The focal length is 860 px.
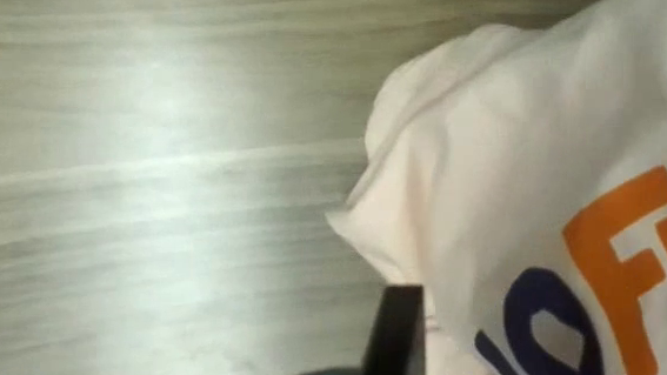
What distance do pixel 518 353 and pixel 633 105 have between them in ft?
0.217

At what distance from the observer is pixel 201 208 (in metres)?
0.282

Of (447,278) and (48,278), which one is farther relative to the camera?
(48,278)

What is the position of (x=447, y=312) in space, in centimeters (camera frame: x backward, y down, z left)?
(-22.8, 3.3, -3.0)

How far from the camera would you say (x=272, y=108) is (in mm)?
281

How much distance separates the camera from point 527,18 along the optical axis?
27.3 cm

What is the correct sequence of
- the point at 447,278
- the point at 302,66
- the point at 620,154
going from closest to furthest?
the point at 620,154 < the point at 447,278 < the point at 302,66

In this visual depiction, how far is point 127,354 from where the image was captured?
0.282 metres

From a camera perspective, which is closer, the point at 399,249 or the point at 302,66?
the point at 399,249

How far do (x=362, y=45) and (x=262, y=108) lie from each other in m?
0.037

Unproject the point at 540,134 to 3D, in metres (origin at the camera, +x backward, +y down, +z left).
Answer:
(-0.218, -0.014, -0.053)

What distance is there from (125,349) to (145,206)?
45 mm

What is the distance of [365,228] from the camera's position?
245 millimetres

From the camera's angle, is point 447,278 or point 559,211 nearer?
point 559,211

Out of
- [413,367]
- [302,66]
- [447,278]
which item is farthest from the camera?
[302,66]

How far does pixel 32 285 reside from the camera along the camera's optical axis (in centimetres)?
28.6

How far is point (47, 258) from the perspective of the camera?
286 millimetres

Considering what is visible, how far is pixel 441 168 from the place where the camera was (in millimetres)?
229

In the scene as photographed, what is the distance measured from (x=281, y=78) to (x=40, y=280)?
0.316 ft

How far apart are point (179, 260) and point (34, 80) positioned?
71 mm

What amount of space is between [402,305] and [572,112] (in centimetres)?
9.2

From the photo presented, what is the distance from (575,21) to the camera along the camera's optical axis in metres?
0.218

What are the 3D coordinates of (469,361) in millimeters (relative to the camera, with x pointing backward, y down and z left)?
(-264, 54, -42)
